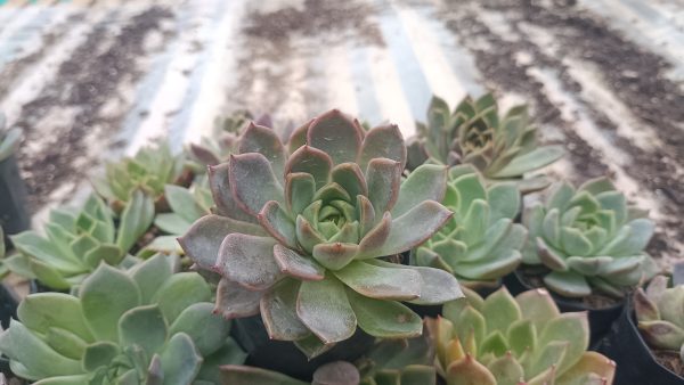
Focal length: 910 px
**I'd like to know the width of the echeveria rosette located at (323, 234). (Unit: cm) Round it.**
about 10 centimetres

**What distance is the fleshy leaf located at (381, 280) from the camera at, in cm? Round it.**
about 32 centimetres

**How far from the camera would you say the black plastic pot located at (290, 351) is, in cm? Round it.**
about 35 centimetres

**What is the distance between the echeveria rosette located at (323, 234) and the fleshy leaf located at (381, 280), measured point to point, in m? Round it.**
about 0.03 metres

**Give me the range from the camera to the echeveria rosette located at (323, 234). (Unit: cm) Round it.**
about 33 centimetres

